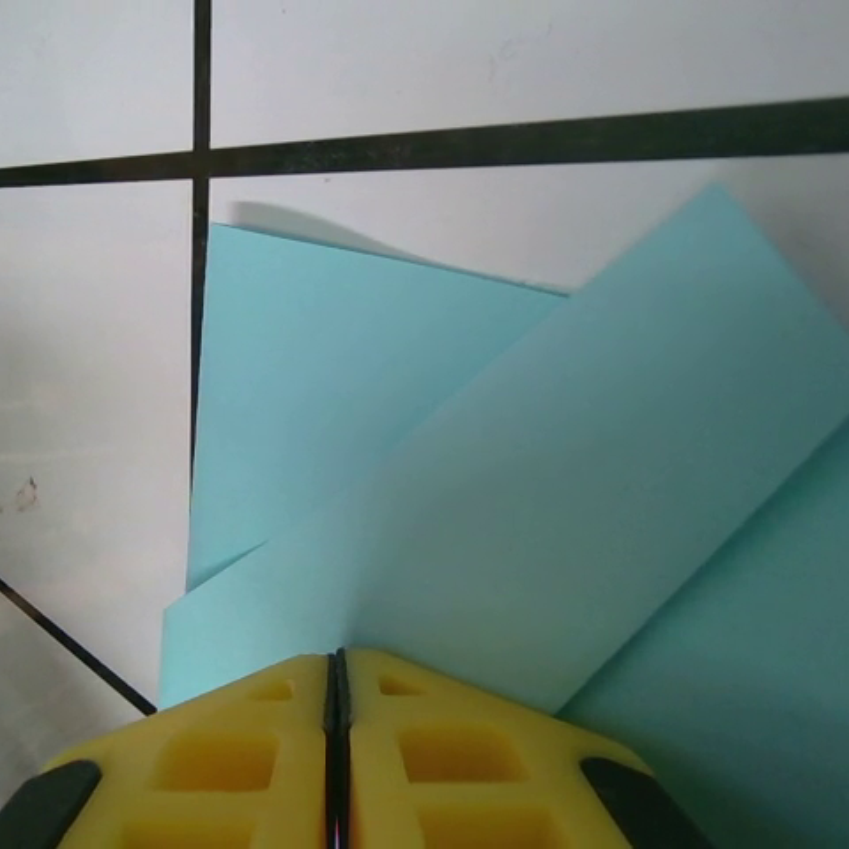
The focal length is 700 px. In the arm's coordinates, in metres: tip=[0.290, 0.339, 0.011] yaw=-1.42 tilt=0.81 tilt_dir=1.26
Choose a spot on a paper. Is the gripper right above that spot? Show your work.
Paper: at (556, 443)
Where the gripper would land: (355, 681)
Error right in the picture ≈ 0.029 m
Error up in the picture ≈ 0.036 m
Picture right, in the arm's axes = (cos(yaw), sin(yaw)) = (cos(-1.42), sin(-1.42)) = (0.150, -0.989)
Picture up, in the arm's axes = (-sin(yaw), cos(yaw)) = (0.989, 0.150)
Move = error right × picture right + error up × picture up = 0.029 × (0.150, -0.989) + 0.036 × (0.989, 0.150) = (0.040, -0.023) m
Goal = tip + move = (0.290, 0.339) + (0.040, -0.023) = (0.330, 0.316) m
Distance to move = √(0.040² + (-0.023)²) = 0.046 m
Lined up (within 0.02 m)? 0.046 ≥ 0.02, so no
